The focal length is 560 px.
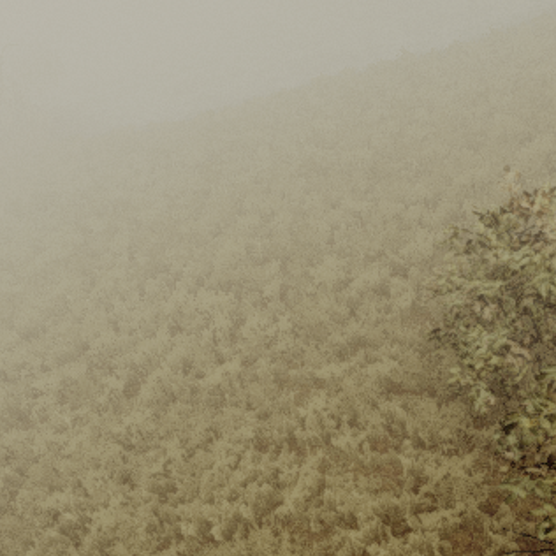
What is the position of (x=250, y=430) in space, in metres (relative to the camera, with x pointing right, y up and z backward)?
(-0.38, -2.10, -7.40)

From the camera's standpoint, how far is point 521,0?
81.1 feet

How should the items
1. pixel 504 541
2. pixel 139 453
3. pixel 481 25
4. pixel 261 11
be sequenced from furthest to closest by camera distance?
pixel 261 11 > pixel 481 25 > pixel 139 453 > pixel 504 541

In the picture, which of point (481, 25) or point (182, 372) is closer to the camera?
point (182, 372)

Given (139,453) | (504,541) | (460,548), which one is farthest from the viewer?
(139,453)

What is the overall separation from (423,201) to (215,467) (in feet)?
24.5

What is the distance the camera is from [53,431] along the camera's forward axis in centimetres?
890

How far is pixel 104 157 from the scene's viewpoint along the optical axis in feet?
68.5

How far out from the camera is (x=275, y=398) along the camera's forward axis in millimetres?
8220

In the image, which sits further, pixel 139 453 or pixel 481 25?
pixel 481 25

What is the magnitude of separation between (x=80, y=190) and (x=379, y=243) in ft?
40.0

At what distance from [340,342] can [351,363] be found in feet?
2.41

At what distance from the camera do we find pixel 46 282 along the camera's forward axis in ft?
43.1

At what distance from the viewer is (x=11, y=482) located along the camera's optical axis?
8.01 metres

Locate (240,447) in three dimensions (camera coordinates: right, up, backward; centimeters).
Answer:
(-50, -223, -706)

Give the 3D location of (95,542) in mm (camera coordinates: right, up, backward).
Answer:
(-2192, -3185, -6297)

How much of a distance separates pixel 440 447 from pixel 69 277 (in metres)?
9.32

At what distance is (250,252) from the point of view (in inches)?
485

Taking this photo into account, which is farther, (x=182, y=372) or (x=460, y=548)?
(x=182, y=372)

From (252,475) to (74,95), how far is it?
114 feet

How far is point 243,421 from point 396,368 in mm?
2188

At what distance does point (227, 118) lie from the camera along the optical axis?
2001cm
